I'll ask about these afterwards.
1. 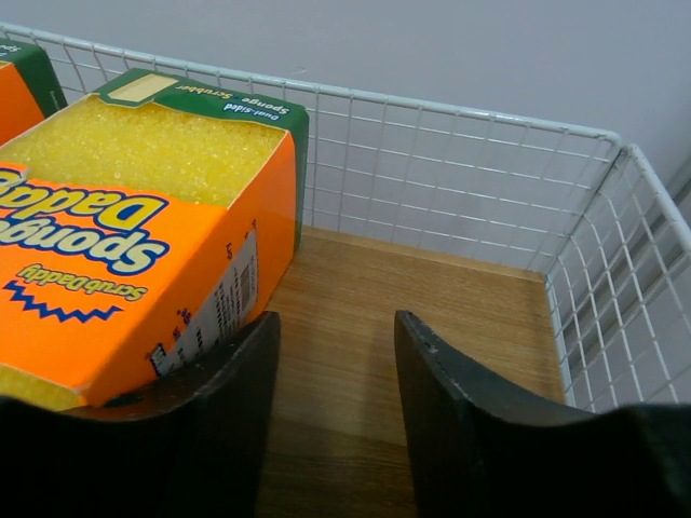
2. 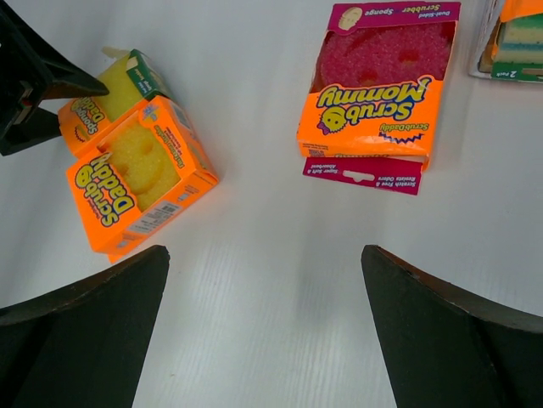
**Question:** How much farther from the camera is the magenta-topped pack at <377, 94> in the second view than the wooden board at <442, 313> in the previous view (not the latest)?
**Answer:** 3 inches

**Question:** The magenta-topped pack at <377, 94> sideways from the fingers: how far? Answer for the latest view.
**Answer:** 3 inches right

